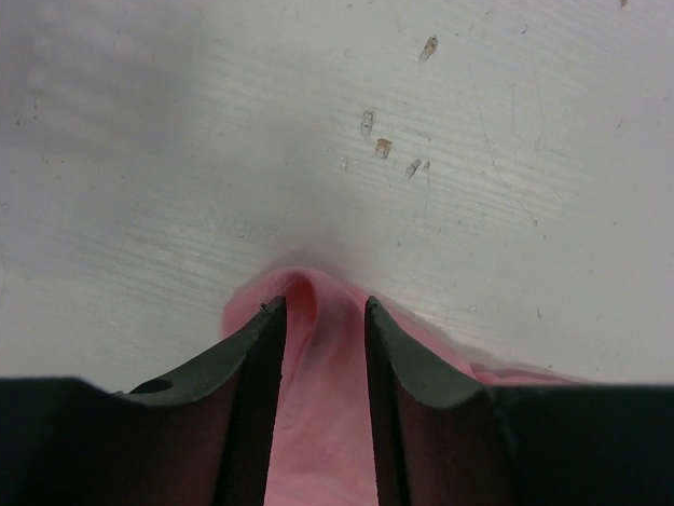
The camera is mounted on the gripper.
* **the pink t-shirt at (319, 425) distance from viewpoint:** 18cm
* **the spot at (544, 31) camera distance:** 15cm
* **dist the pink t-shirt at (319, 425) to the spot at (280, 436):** 2cm
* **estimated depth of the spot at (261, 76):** 15cm
